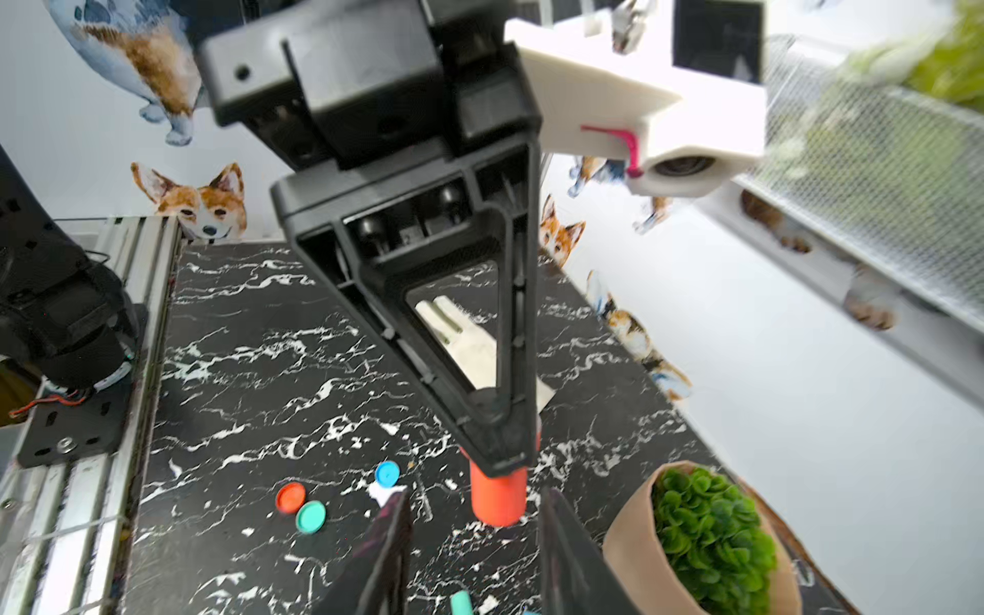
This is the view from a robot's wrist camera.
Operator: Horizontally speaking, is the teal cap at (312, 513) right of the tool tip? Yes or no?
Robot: No.
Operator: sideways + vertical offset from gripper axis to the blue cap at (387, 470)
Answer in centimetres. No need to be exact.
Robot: Left by 11 cm and down by 24 cm.
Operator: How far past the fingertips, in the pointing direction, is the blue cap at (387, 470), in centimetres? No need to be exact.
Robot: About 22 cm.
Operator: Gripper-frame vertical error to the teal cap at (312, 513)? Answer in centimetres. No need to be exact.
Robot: Down by 24 cm.
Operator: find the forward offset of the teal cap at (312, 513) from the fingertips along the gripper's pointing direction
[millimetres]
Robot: About 165 mm.
